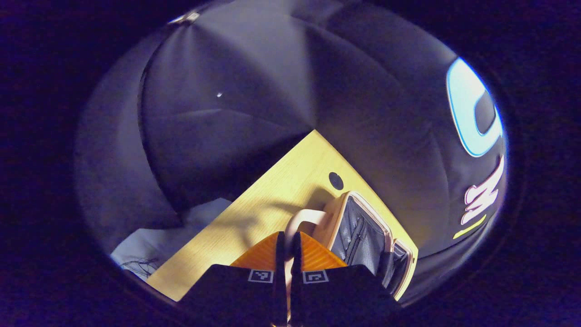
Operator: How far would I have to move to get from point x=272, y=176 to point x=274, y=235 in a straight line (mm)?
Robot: About 149 mm.
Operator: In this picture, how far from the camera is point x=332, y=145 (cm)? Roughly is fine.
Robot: About 40 cm.
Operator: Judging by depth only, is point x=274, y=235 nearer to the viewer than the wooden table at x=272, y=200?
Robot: Yes.
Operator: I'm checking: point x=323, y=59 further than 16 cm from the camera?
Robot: Yes.
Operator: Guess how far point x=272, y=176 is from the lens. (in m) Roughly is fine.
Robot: About 0.26 m.
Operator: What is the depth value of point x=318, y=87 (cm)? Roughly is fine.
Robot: About 28 cm.
